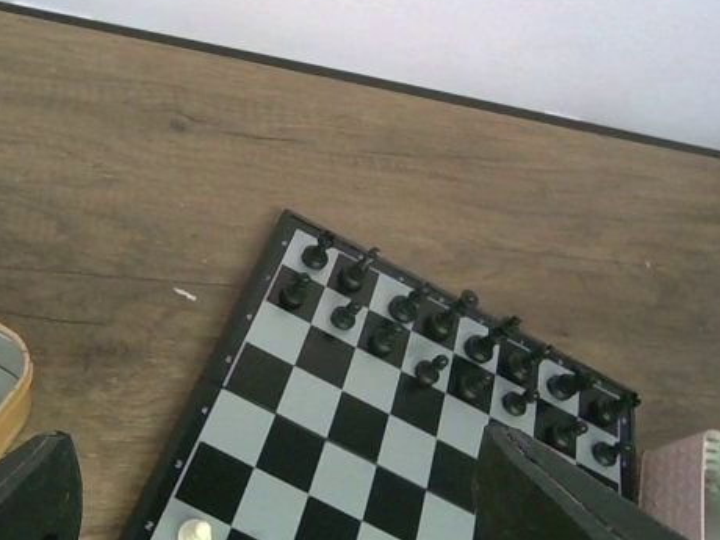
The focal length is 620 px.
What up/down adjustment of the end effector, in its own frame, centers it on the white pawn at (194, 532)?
down 17.3cm
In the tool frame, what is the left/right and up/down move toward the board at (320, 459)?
right 2.3cm and down 17.3cm
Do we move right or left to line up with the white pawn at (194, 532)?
left
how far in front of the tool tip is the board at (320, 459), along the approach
18.0cm
